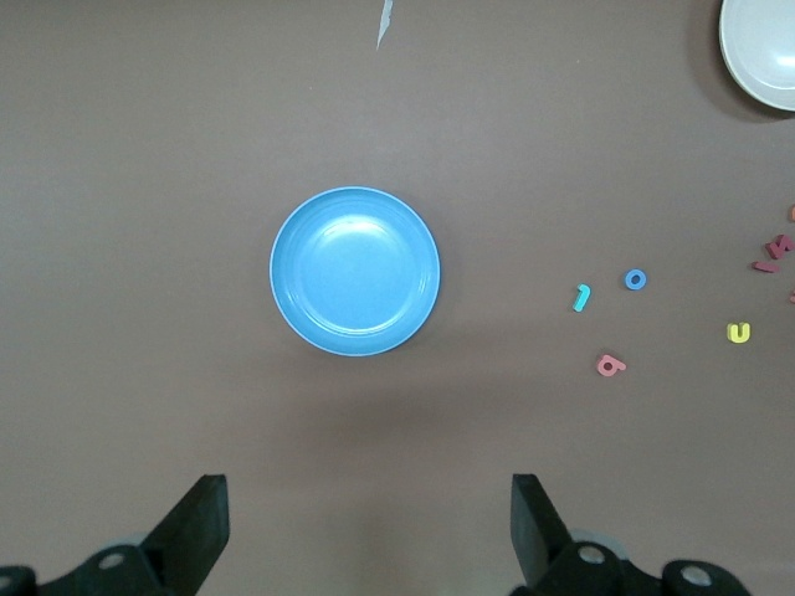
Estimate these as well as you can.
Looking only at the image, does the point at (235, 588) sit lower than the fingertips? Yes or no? Yes.
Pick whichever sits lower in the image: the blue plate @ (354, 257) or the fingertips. The fingertips are lower in the image.
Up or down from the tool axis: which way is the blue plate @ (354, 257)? The gripper should go up.
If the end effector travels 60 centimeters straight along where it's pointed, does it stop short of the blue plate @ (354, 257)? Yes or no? No.
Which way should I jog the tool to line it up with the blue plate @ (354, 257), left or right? From what I can see, left.
